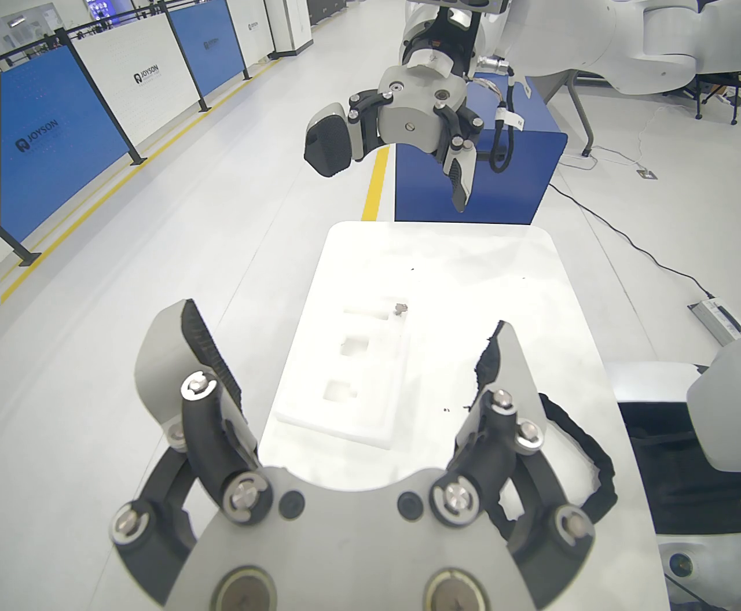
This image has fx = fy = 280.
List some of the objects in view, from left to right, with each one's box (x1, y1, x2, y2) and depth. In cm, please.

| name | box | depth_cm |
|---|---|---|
| white barrier panel | [73, 14, 199, 145] | 260.6 |
| blue barrier panel | [170, 0, 244, 95] | 332.4 |
| white barrier panel | [227, 0, 274, 67] | 409.3 |
| white foam tray | [276, 296, 413, 449] | 48.6 |
| blue box | [395, 74, 567, 224] | 74.0 |
| black fabric strap | [540, 393, 618, 523] | 34.8 |

